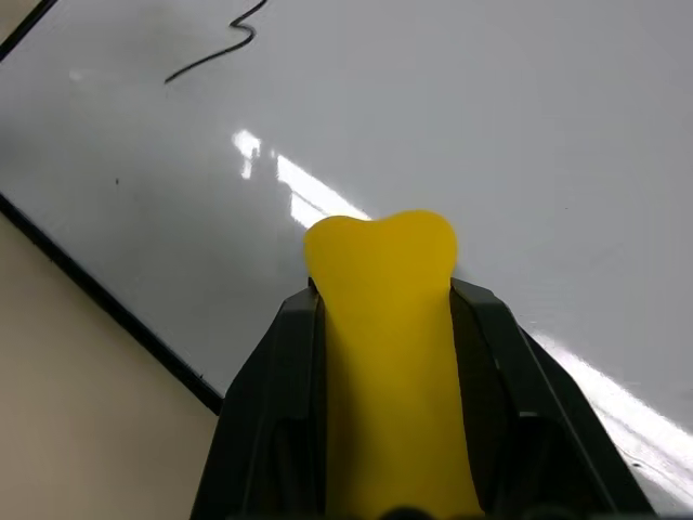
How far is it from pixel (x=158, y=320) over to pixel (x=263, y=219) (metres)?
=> Approx. 0.040 m
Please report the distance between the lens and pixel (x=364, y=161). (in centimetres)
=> Approx. 12.5 cm
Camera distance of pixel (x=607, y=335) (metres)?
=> Approx. 0.101 m
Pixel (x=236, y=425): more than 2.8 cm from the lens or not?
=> Yep
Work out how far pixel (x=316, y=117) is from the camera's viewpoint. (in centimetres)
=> Approx. 13.2 cm
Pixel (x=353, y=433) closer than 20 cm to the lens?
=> Yep
